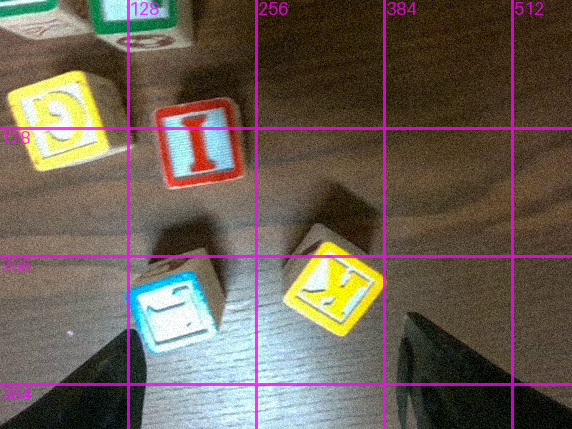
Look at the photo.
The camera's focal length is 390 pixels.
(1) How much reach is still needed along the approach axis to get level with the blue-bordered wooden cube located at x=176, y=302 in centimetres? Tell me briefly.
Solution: 5.4 cm along the approach axis.
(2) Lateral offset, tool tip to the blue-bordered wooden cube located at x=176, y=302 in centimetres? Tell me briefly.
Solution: Estimate: 3.4 cm to the left.
